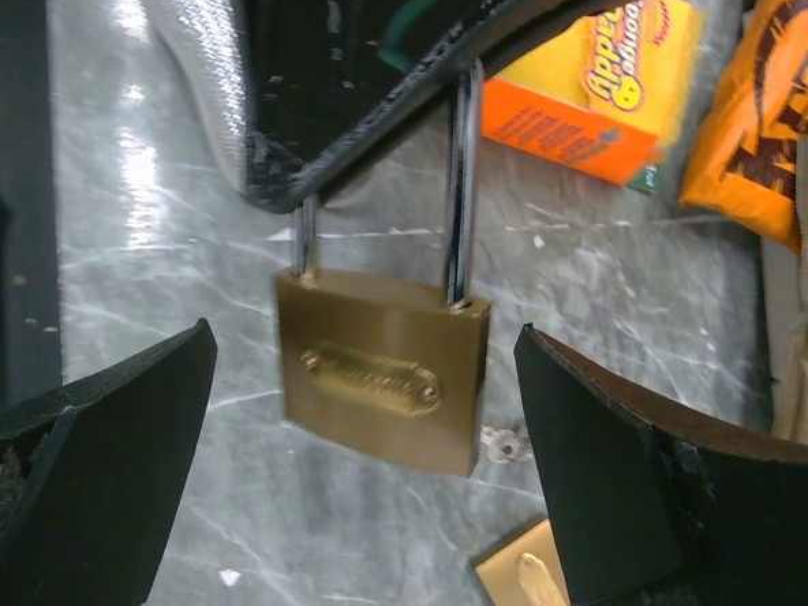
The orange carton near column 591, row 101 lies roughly 17.1 centimeters from the fingertips.
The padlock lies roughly 2.5 centimeters from the fingertips.
